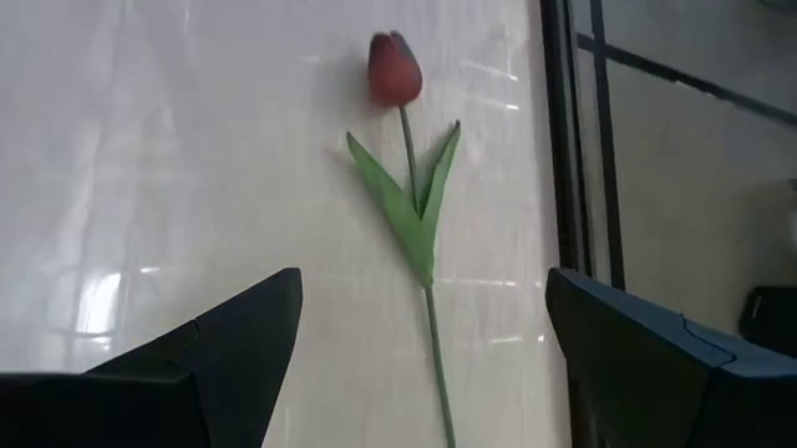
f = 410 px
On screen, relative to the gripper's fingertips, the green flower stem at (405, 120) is higher.
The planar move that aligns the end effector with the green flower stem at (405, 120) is 0.005m left and 0.023m up.
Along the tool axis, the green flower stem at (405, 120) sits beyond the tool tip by 0.187m.
